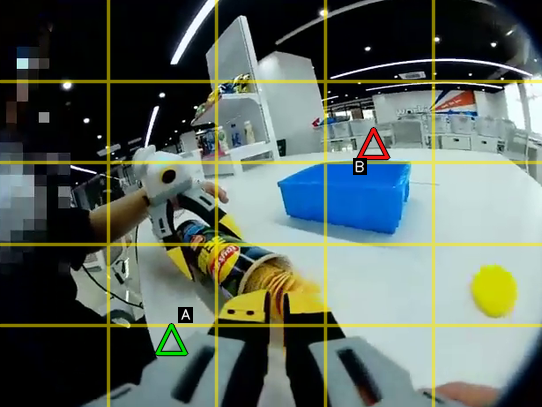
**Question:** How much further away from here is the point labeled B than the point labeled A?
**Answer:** 195.7 cm

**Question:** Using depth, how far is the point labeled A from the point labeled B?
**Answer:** 261.7 cm

